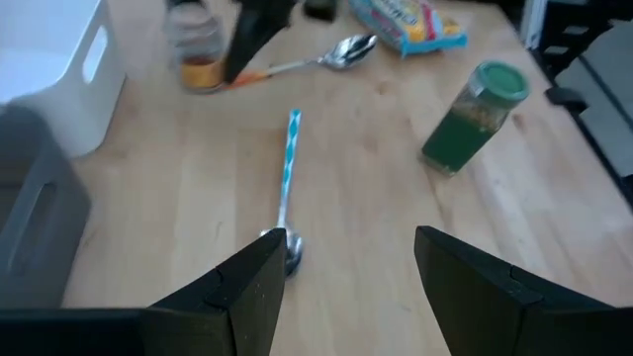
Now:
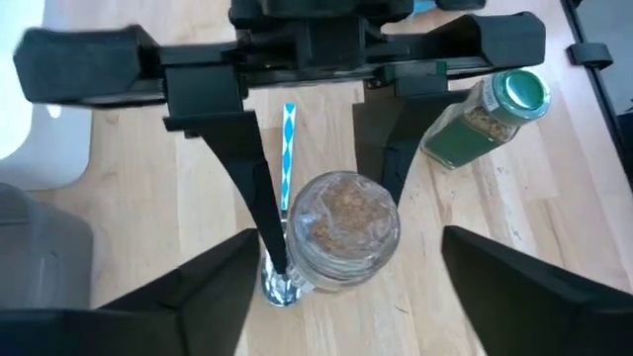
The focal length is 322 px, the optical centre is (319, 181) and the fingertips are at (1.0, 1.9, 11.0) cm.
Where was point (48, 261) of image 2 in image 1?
[45, 193]
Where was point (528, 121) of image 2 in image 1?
[513, 105]
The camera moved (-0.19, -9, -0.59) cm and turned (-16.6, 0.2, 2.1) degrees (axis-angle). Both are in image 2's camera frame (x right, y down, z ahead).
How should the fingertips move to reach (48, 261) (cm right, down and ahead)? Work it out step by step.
In image 1: (45, 193)
Lens distortion: small
With the camera's turn undone = (45, 193) rotated by (16.6, -0.2, -2.1) degrees = (34, 108)
Parallax in y = 108 − 261 = -153 px
Pixels from centre = 108 − 181 = -73 px
Depth = (focal length × move down − pixels from centre × move ahead) ÷ parallax = (322 × (-9) − (-73) × (-0.59)) ÷ (-153) = (-2898 − 43.07) ÷ (-153) = -2941.07 ÷ (-153) = 19.2 cm
Right of the camera ≈ -16.4 cm
Down from the camera ≈ 4.9 cm
Offset = (right, down, depth) − fingertips = (-16.4, 4.9, 19.2) − (1.0, 1.9, 11.0) = (-17.4, 3.0, 8.2) cm
Between the fingers? no
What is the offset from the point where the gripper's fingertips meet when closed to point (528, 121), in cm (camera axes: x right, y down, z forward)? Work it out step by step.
In image 1: (513, 105)
Lens distortion: small
With the camera's turn undone = (513, 105) rotated by (16.6, -0.2, -2.1) degrees = (531, -12)
Parallax in y = -12 − 121 = -133 px
Pixels from centre = -12 − 181 = -193 px
Depth = (focal length × move down − pixels from centre × move ahead) ÷ parallax = (322 × (-9) − (-193) × (-0.59)) ÷ (-133) = (-2898 − 113.87) ÷ (-133) = -3011.87 ÷ (-133) = 22.6 cm
Right of the camera ≈ 14.9 cm
Down from the camera ≈ -4.3 cm
Offset = (right, down, depth) − fingertips = (14.9, -4.3, 22.6) − (1.0, 1.9, 11.0) = (13.9, -6.2, 11.6) cm
Between the fingers? no
